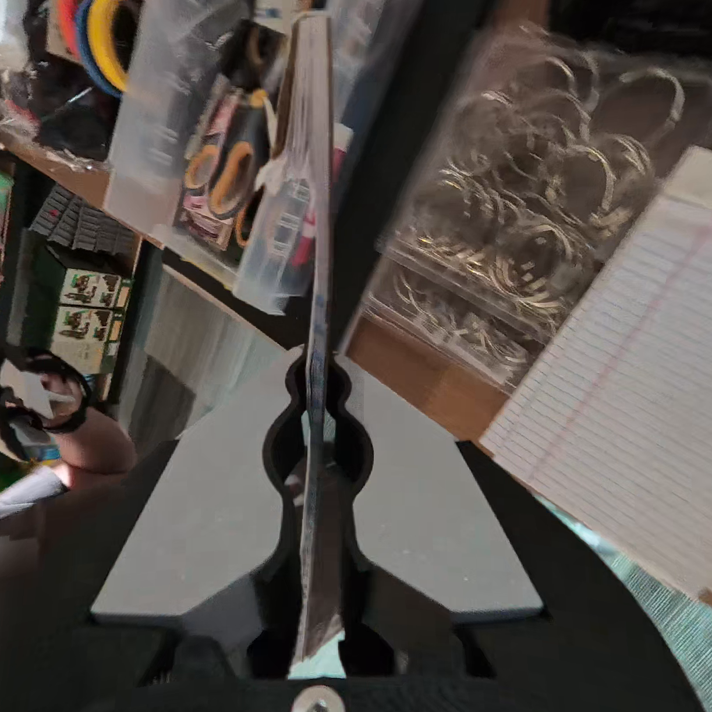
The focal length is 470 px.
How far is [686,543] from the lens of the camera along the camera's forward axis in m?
0.260

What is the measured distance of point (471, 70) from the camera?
339mm

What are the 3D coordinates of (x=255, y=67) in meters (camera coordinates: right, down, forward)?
(-0.098, -0.269, 0.460)

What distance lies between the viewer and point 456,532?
0.075 m

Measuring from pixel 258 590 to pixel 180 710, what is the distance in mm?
20

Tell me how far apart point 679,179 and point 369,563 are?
0.272 metres

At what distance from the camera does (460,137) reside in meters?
0.341

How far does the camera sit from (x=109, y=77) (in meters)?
0.477

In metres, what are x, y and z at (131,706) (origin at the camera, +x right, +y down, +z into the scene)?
(-0.025, 0.038, 0.047)

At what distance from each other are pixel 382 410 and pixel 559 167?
0.262m

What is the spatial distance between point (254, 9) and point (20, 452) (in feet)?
1.582

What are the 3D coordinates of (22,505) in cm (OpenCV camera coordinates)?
(-43.0, 19.5, 56.1)

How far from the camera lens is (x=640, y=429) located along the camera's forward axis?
0.889ft

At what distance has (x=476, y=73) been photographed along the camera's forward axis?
336 mm

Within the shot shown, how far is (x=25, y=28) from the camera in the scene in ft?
1.715

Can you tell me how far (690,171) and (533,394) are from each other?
0.452 ft

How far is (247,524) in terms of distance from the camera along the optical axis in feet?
0.244
